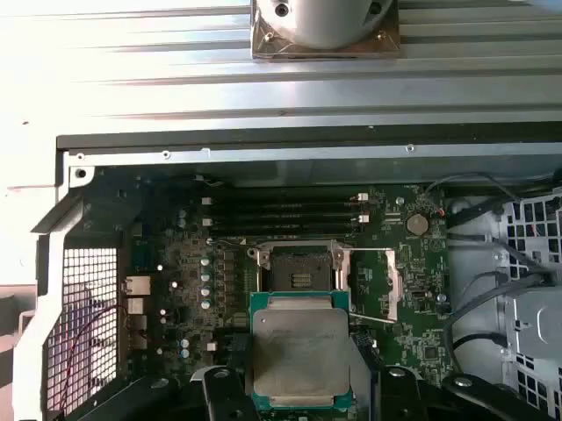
Seen from the camera, of the spot at [371, 14] and the flat silver-topped square cpu at [299, 360] the further one is the spot at [371, 14].
Seen from the camera, of the spot at [549, 298] and the spot at [263, 228] the further one is the spot at [263, 228].
The direct distance between the spot at [549, 298] and the spot at [482, 223] works out to 0.117 m.
The flat silver-topped square cpu at [299, 360] lies at a distance from the spot at [446, 370] of about 0.244 m.
The z-distance from the camera to the thin metal-frame cpu cover at [377, 283] is 0.335 m.
Measured from the camera, the spot at [446, 370] is 0.328 m away.
The range from the camera to the spot at [482, 223] is 0.355 m.
